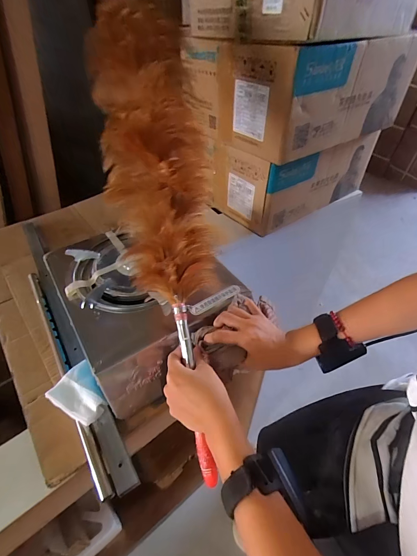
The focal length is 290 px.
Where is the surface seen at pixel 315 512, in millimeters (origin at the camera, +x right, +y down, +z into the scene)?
(142, 310, 363)

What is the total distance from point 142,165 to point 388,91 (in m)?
0.67

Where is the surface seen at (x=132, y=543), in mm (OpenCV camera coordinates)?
(-255, 893, 915)

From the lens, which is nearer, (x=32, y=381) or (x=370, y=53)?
(x=32, y=381)

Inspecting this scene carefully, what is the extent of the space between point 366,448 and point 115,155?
1.605ft

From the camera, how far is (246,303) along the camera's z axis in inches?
17.76

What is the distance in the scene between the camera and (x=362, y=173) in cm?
95.0

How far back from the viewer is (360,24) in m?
0.58

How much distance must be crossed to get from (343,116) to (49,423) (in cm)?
85.6

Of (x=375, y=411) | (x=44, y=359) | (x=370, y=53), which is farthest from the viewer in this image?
(x=370, y=53)

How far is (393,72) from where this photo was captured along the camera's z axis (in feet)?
2.33

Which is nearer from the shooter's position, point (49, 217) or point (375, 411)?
point (375, 411)

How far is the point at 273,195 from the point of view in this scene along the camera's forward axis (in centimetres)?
72.8

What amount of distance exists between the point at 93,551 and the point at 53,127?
5.437 feet

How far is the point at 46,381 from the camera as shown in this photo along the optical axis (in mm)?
477

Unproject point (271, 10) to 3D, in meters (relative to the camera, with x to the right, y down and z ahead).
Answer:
(0.108, -0.459, 0.529)

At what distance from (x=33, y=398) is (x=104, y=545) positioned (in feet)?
2.46

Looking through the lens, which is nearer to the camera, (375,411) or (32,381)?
(375,411)

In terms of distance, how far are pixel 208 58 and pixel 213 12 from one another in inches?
3.26

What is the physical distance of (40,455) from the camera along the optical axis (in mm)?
403

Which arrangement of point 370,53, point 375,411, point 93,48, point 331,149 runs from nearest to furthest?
point 375,411 → point 93,48 → point 370,53 → point 331,149

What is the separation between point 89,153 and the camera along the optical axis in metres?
1.58

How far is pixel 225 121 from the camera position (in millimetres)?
747
